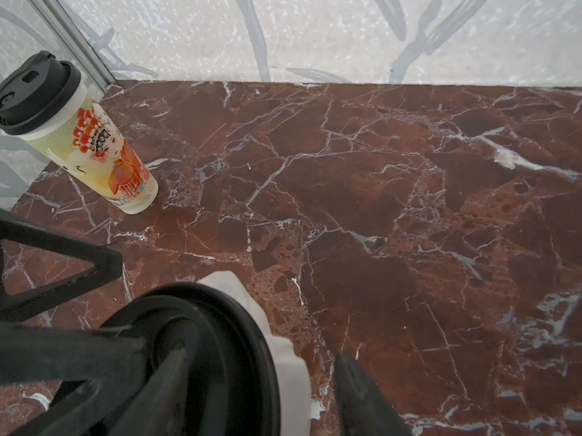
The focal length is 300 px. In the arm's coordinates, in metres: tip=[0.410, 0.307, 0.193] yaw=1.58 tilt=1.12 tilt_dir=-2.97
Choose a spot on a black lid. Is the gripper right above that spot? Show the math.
Black lid: pixel (39, 87)
Spot straight below the gripper: (275, 372)
Gap right in the image ~ -0.208 m
Gap up in the image ~ 0.213 m
Image right, in the arm's axes = (cos(yaw), sin(yaw)) = (cos(1.58), sin(1.58)) = (-0.009, 1.000)
Image up, in the arm's axes = (-sin(yaw), cos(yaw)) = (-1.000, -0.009)
Move = gap right * image right + gap up * image up = -0.208 * (-0.009, 1.000) + 0.213 * (-1.000, -0.009) = (-0.211, -0.210) m
Target = tip + move = (0.410, 0.307) + (-0.211, -0.210) = (0.199, 0.097) m
Distance to move = sqrt((-0.211)**2 + (-0.210)**2) = 0.298 m
Lined up (within 0.02 m)? 0.298 >= 0.02, so no
